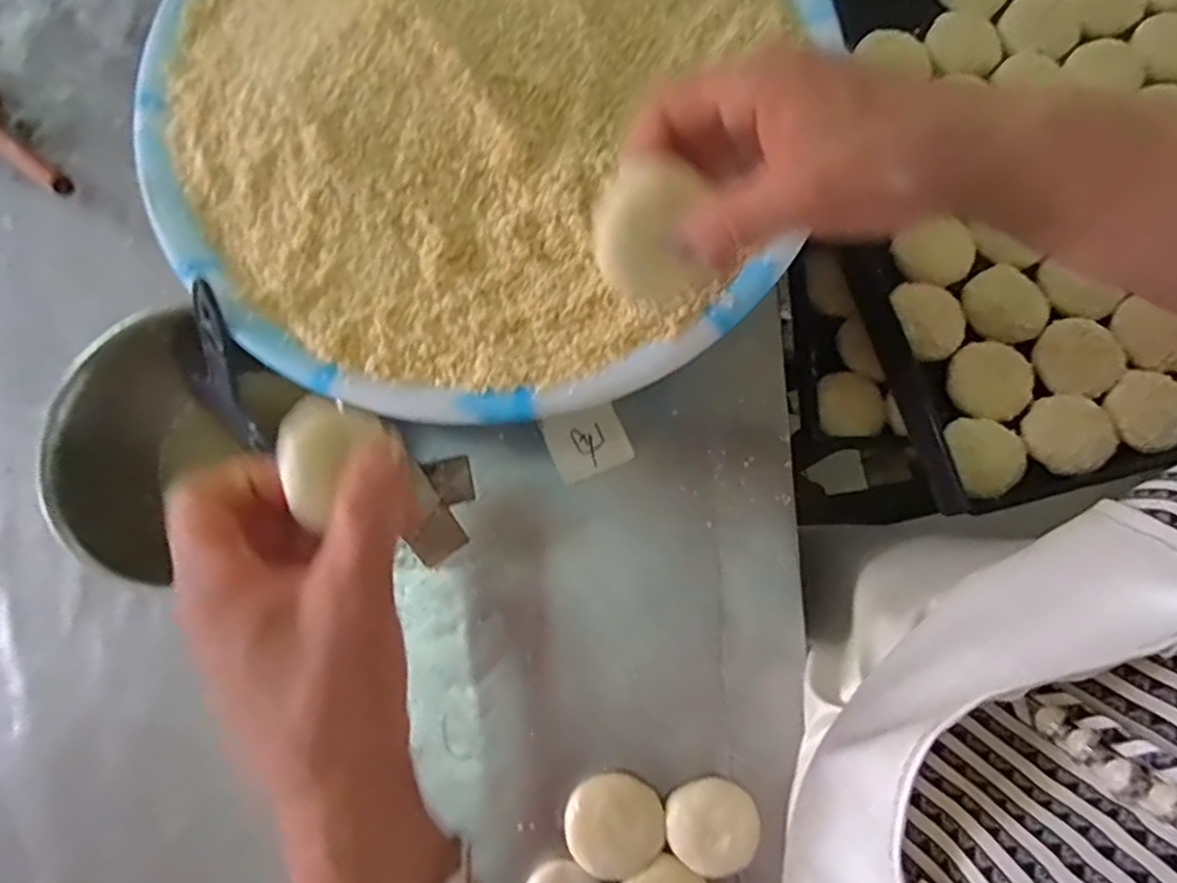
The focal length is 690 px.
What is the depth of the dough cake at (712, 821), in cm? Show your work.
Opposite edges: (712, 776), (712, 878)
Actual size ≈ 6.4 cm
Size in pixels = 878 − 776 = 102 px
Depth = focal length × actual size ÷ size in pixels = 690 × 6.4 ÷ 102 = 43.3 cm
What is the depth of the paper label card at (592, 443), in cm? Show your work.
Opposite edges: (549, 455), (623, 427)
Actual size ≈ 5.7 cm
Size in pixels = √((623 − 549)² + (455 − 427)²) = 79 px
Depth = focal length × actual size ÷ size in pixels = 690 × 5.7 ÷ 79 = 49.8 cm
